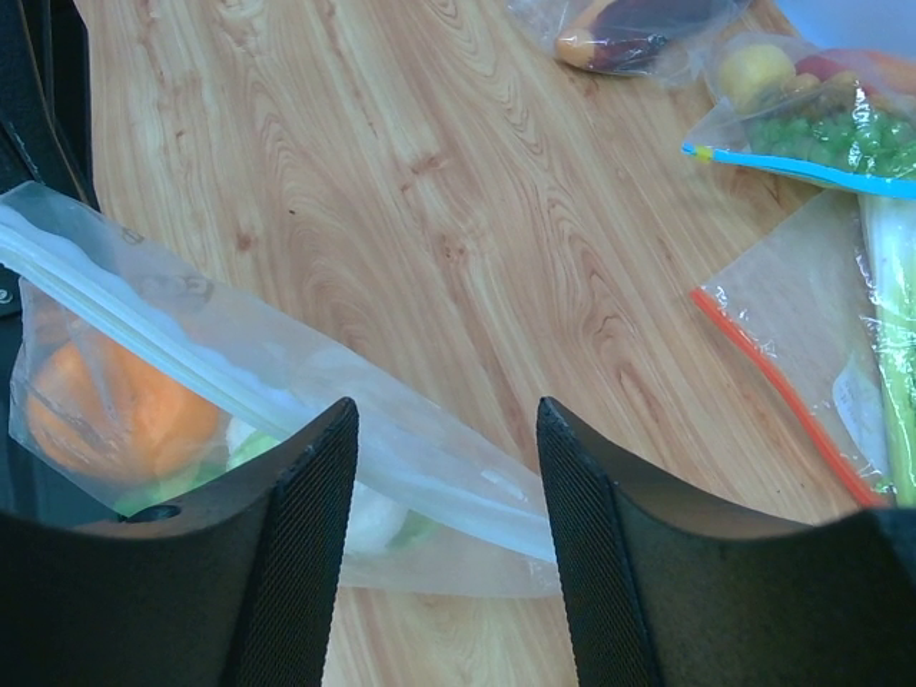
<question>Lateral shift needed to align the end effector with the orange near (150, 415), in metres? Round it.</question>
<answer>Left: 0.15 m.</answer>
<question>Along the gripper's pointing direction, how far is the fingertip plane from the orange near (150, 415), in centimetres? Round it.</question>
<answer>7 cm.</answer>
